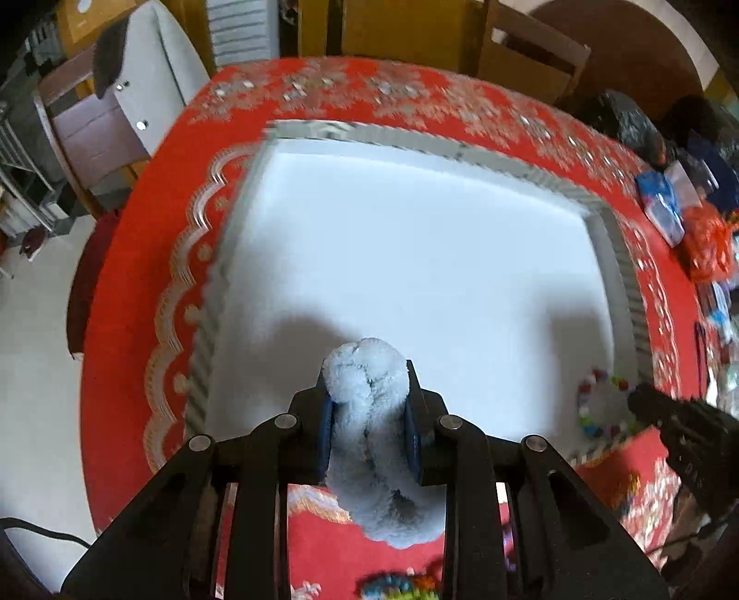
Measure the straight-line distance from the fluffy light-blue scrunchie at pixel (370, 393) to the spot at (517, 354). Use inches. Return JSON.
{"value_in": 4.9}
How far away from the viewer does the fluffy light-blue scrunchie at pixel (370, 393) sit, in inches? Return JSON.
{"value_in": 3.7}
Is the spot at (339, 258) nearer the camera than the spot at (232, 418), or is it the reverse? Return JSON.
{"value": "spot at (232, 418)"}
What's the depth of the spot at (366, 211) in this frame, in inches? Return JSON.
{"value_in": 7.6}
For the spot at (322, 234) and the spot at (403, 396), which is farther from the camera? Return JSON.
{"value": "spot at (322, 234)"}
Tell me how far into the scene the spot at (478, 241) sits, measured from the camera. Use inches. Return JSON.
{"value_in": 7.7}
